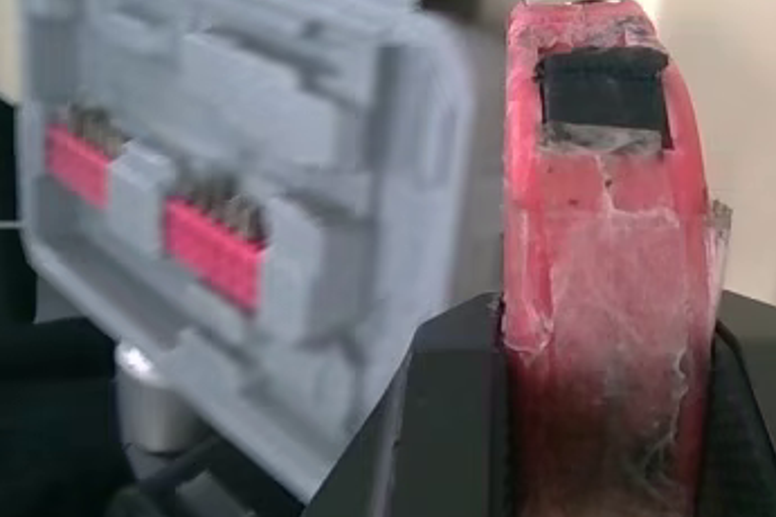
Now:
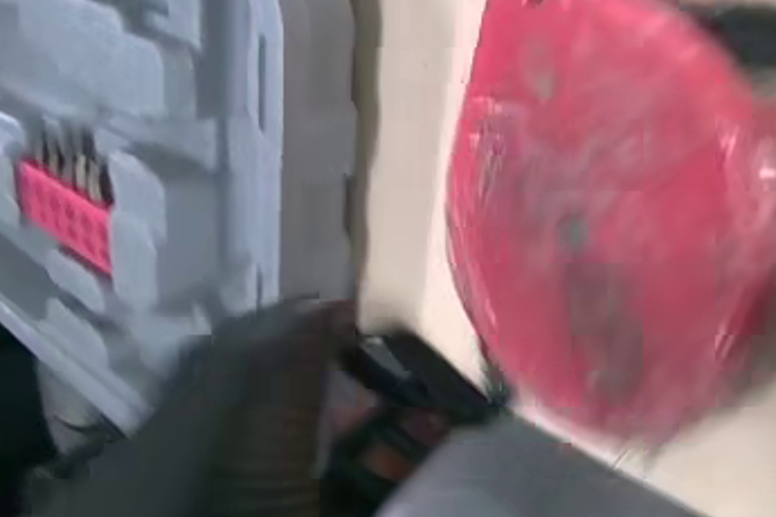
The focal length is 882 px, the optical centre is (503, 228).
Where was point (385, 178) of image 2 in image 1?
hidden
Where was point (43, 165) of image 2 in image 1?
[192, 203]
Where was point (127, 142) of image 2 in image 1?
[282, 188]
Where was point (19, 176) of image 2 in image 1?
[166, 212]
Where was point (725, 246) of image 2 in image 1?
moved
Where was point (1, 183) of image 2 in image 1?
[146, 217]
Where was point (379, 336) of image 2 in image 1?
hidden
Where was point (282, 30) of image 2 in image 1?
[469, 101]
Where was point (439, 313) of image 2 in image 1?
hidden
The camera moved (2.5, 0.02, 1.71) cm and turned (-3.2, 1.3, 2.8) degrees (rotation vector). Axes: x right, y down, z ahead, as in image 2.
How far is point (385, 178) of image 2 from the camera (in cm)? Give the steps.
In image 1: hidden, so can't triangulate
Estimated depth ≈ 16.7 cm
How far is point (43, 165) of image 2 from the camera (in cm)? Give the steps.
In image 1: (192, 203)
Lens distortion: small
Without the rotation = (192, 203) rotated by (3.2, -1.3, -2.8) degrees = (166, 169)
Disparity in x = 166 - 43 = 123 px
Pixels from centre = 166 - 503 = -337 px
Depth = (focal length * move right - pixels from centre * move ahead) / disparity = (882 * 2.5 - (-337) * 1.71) / 123 = (2205 - (-576.27)) / 123 = 2781.27 / 123 = 22.6 cm
